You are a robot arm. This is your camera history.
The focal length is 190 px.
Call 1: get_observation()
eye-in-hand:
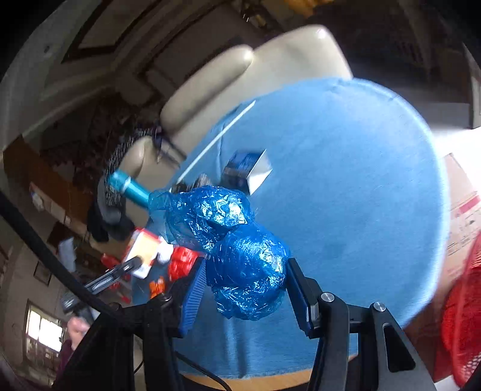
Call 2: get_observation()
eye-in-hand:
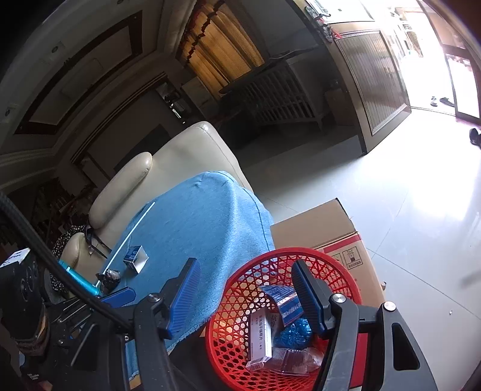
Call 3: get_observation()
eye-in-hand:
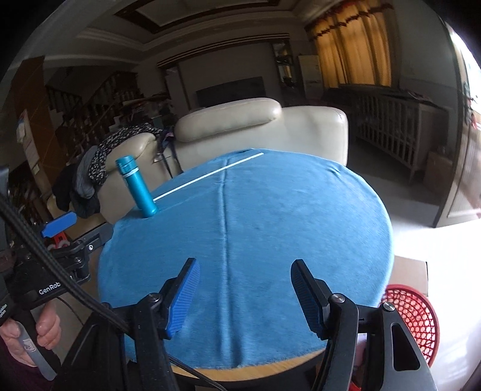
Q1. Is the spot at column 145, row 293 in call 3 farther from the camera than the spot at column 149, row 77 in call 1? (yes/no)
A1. no

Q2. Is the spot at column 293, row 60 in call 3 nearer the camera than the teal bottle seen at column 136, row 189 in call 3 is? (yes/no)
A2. no

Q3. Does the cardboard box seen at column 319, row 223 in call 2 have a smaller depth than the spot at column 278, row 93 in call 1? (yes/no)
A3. yes

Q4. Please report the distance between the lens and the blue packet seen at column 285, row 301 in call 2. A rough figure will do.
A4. 276 millimetres

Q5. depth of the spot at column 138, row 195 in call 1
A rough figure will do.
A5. 517 millimetres

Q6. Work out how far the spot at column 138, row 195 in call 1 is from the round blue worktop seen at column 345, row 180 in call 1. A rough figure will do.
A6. 555 millimetres

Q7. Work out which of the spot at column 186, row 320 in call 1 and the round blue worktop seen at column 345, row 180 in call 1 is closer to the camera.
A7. the spot at column 186, row 320 in call 1

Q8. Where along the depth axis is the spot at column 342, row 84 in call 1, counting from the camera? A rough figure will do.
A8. 341 millimetres

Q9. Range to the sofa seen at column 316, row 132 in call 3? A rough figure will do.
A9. 786 millimetres

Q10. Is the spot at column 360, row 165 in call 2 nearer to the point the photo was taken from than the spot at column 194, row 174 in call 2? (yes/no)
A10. no

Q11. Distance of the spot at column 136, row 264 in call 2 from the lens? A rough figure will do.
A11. 429 millimetres

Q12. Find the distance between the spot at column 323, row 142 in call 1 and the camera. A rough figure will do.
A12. 282 millimetres

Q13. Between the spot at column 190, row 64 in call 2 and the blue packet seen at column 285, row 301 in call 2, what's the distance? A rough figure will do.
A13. 5006 millimetres

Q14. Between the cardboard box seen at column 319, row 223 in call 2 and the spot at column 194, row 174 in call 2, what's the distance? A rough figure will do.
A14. 697 millimetres

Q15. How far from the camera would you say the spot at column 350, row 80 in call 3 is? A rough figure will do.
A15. 2335 millimetres

